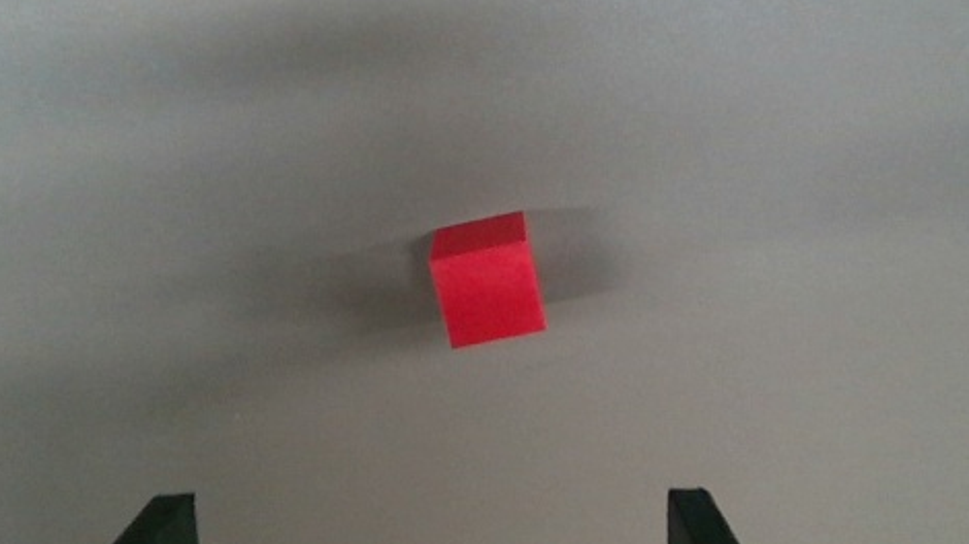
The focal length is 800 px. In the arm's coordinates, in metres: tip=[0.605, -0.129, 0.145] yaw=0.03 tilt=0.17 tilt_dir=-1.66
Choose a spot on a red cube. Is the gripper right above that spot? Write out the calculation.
Red cube: pixel (487, 279)
Spot straight below the gripper: (459, 288)
Offset right in the image ~ 0.010 m
Offset up in the image ~ 0.003 m
Image right, in the arm's axes = (cos(yaw), sin(yaw)) = (cos(0.03), sin(0.03)) = (1.000, 0.030)
Image up, in the arm's axes = (-sin(yaw), cos(yaw)) = (-0.030, 1.000)
Move = offset right * image right + offset up * image up = 0.010 * (1.000, 0.030) + 0.003 * (-0.030, 1.000) = (0.010, 0.003) m
Goal = tip + move = (0.605, -0.129) + (0.010, 0.003) = (0.615, -0.126) m
Length of the move = sqrt(0.010**2 + 0.003**2) = 0.010 m
Lined up (within 0.02 m)? 0.010 < 0.02, so yes
